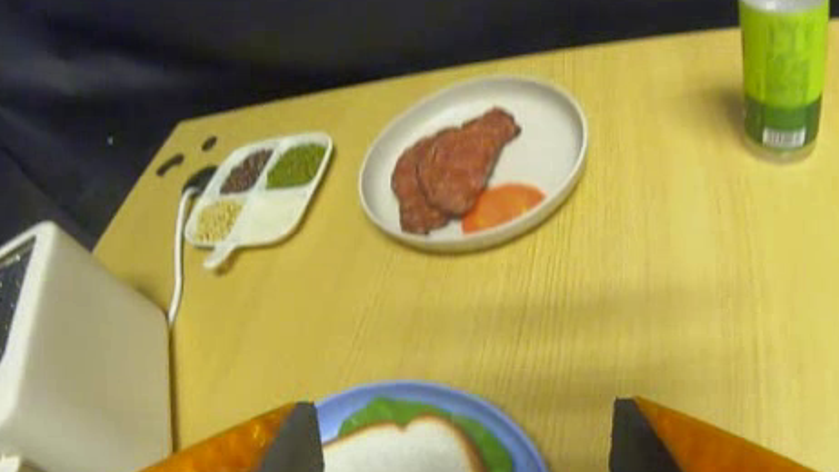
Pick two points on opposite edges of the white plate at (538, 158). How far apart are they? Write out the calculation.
Physical size: about 21.4 cm
Opposite edges: (370, 217), (581, 112)
Size in the image = sqrt((581 - 370)^2 + (217 - 112)^2) = 236 px
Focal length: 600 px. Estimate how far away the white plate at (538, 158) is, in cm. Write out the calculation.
Depth = focal length * physical size / size in the image = 600 * 21.4 / 236 = 54.4 cm
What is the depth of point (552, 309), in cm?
39.3
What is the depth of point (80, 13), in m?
0.70
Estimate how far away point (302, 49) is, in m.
0.71
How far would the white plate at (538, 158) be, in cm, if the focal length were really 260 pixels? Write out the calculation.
Depth = focal length * physical size / size in the image = 260 * 21.4 / 236 = 23.6 cm
